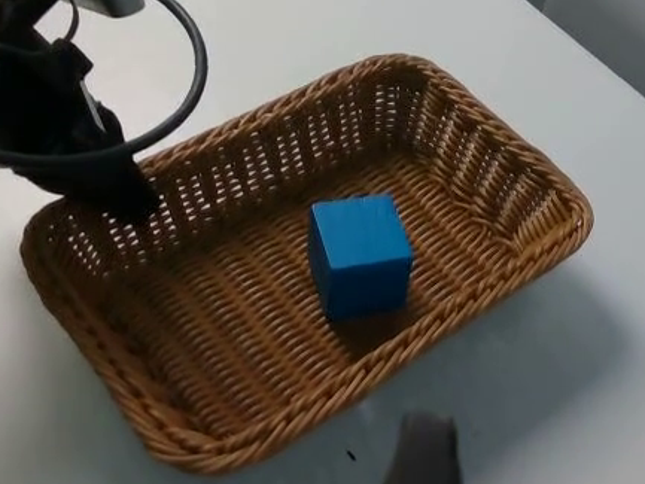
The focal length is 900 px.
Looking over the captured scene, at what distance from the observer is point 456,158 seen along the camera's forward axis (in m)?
0.615

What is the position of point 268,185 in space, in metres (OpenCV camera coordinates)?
(-0.035, -0.037, 0.600)

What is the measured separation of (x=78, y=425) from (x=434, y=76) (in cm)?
31.3

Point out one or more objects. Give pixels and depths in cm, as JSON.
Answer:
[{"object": "blue cube", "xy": [359, 255], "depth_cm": 51.3}]

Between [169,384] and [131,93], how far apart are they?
0.252m

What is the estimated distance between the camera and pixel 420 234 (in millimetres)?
597

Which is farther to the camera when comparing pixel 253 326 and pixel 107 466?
pixel 253 326

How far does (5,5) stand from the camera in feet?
1.431

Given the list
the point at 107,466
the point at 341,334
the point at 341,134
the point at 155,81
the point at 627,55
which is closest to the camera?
the point at 107,466

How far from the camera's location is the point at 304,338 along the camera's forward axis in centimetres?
54.0

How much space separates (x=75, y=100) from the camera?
1.476 ft

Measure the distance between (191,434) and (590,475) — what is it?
0.228m

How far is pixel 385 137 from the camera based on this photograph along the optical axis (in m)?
0.643

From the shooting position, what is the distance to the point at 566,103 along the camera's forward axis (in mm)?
698

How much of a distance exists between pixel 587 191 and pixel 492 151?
0.324 ft

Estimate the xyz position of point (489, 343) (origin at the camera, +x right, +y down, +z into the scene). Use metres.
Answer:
(0.103, 0.063, 0.557)

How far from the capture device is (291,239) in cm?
58.8

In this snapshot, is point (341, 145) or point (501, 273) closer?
point (501, 273)
